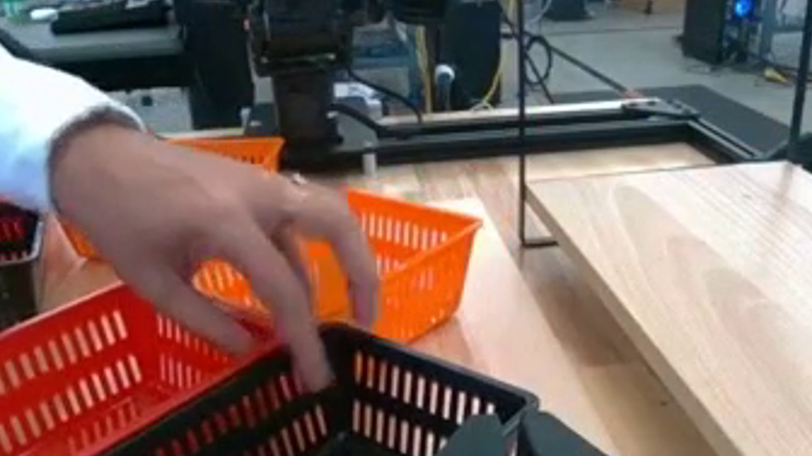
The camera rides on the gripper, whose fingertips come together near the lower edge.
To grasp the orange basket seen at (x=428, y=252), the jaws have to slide left.
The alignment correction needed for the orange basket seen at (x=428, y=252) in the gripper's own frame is 1.4 centimetres to the left and 7.2 centimetres down.
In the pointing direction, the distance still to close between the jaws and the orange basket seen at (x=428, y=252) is 34.3 centimetres.
